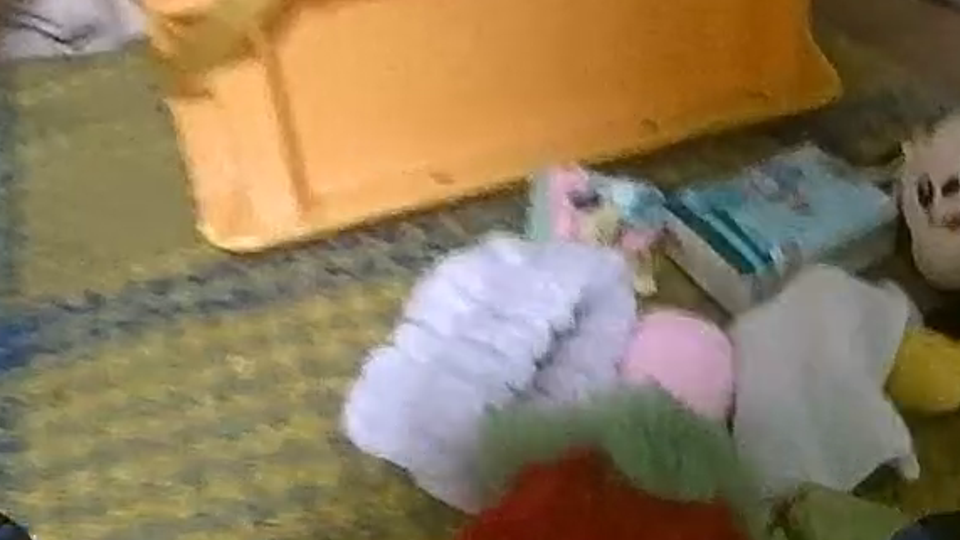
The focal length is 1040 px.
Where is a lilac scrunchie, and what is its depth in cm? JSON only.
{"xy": [491, 362], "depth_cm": 28.5}
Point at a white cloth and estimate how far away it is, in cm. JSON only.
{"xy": [819, 387], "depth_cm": 27.8}
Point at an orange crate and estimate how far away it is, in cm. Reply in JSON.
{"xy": [491, 9], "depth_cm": 39.7}
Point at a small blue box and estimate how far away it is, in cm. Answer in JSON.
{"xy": [769, 219], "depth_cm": 34.8}
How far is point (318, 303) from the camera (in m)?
0.39
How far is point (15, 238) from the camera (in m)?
0.46
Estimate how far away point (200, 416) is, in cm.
34.1
